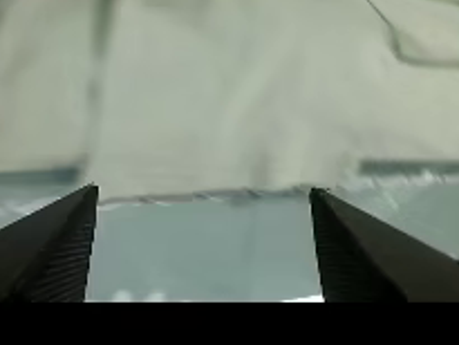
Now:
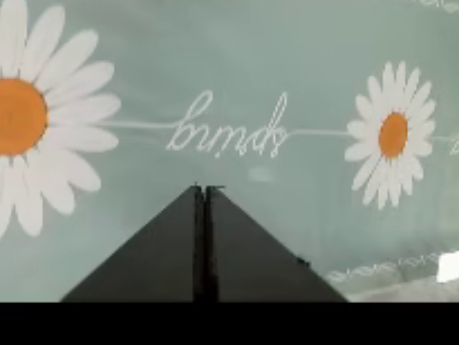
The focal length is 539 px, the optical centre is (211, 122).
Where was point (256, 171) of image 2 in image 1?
out of view
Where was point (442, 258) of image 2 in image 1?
out of view
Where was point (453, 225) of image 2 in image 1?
out of view
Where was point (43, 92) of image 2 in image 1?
out of view
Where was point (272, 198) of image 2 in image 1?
out of view
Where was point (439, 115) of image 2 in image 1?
out of view
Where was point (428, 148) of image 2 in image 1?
out of view
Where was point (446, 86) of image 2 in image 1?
out of view
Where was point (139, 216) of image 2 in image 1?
out of view
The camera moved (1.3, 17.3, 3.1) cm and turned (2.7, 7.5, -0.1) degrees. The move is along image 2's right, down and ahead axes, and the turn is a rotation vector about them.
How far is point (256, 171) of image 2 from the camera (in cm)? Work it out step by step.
Match in image 1: out of view, so can't triangulate
Depth ≈ 35.9 cm
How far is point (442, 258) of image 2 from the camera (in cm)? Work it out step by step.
Match in image 1: out of view, so can't triangulate
Depth ≈ 50.5 cm
